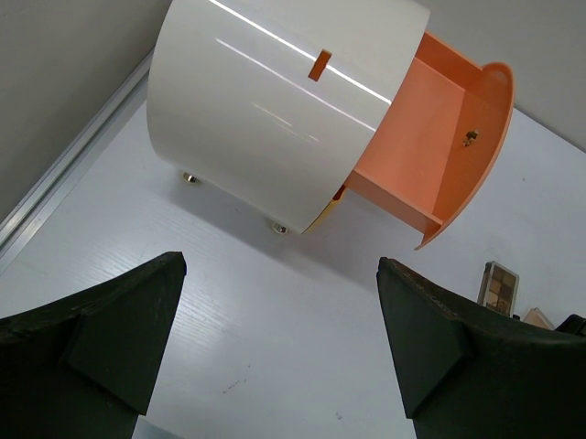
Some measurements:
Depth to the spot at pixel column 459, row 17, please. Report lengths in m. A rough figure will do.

Maybe 0.59 m.

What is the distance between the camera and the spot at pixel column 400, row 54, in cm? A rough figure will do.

The spot at pixel column 400, row 54 sits about 25 cm away.

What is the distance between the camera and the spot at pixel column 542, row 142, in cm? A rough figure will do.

The camera is 66 cm from the spot at pixel column 542, row 142.

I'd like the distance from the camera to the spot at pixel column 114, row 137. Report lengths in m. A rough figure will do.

Maybe 0.44 m.

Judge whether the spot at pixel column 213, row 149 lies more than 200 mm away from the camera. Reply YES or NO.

YES.

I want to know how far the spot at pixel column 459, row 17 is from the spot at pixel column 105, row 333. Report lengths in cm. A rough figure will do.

It comes to 70 cm.

